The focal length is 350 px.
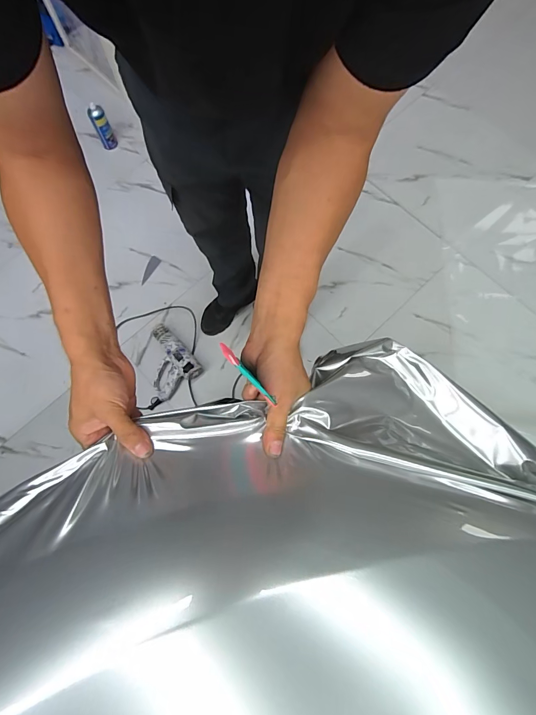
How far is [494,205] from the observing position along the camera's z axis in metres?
1.574

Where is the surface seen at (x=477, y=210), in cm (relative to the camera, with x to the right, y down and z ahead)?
(88.8, -62.6, 155.2)

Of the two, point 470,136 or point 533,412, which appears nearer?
point 533,412

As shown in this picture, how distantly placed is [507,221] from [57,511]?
73.89 inches

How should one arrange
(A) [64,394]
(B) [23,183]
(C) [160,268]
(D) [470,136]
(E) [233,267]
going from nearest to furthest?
(B) [23,183] < (E) [233,267] < (A) [64,394] < (C) [160,268] < (D) [470,136]

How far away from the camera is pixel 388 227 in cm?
144.2

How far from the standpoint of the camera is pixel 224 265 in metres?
1.057

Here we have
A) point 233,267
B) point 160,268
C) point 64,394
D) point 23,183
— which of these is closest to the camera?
point 23,183

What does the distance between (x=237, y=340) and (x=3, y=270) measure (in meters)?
0.999

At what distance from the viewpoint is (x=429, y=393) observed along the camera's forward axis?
0.478 metres

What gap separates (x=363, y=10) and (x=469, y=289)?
1350 mm

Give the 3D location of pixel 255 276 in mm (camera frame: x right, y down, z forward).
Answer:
(-49, -287, 1243)

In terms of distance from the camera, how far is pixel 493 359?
1.323 meters

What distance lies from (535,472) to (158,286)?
125.1 centimetres

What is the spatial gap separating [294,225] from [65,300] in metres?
0.256

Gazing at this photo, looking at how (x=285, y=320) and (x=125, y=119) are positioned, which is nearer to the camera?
(x=285, y=320)

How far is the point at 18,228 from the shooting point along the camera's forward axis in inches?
13.89

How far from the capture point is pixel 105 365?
362 mm

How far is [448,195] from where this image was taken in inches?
60.11

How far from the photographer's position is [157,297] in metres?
1.340

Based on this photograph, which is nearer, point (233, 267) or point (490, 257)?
point (233, 267)

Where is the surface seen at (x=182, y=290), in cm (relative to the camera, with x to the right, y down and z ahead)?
(-33.9, -26.4, 135.0)

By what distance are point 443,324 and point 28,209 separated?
1.348 m
